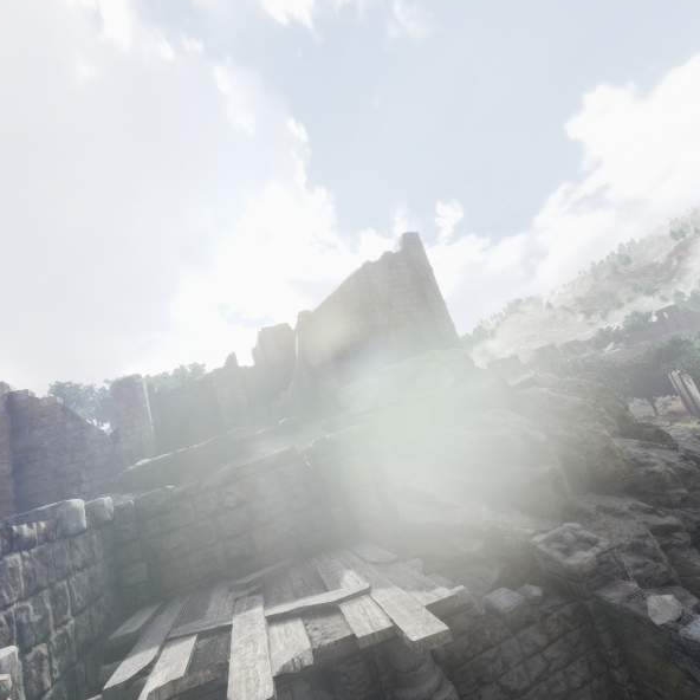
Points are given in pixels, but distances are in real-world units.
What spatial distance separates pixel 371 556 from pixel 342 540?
146 cm

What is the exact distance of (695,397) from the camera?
51.4 meters

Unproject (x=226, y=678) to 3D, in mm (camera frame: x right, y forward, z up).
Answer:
(-1124, 3436, -2990)

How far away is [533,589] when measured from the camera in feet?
28.0

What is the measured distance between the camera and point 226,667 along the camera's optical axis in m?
3.61

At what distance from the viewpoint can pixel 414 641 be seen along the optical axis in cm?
331

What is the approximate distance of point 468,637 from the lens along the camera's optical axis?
300 inches

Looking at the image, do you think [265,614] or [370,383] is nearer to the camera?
[265,614]

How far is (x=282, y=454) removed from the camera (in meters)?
7.79

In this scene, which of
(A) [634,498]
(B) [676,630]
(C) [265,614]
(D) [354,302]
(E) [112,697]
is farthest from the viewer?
(D) [354,302]

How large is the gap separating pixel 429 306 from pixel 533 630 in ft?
67.1

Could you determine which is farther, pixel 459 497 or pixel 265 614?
pixel 459 497

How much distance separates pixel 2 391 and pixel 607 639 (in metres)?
23.0

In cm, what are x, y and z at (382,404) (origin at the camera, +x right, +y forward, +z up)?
(140, 1621, -238)

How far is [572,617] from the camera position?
324 inches

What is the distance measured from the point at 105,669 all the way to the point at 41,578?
1304mm

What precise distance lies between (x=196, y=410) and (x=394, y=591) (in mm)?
22195

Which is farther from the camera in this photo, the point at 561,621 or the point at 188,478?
the point at 188,478

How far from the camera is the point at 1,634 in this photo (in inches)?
136

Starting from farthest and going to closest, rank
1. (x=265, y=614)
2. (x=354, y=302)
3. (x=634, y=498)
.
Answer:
(x=354, y=302) → (x=634, y=498) → (x=265, y=614)

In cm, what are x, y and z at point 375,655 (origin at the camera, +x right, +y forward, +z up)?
(47, 694, -562)

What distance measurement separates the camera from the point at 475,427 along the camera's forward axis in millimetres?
14807

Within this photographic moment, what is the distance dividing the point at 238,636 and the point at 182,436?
2159cm
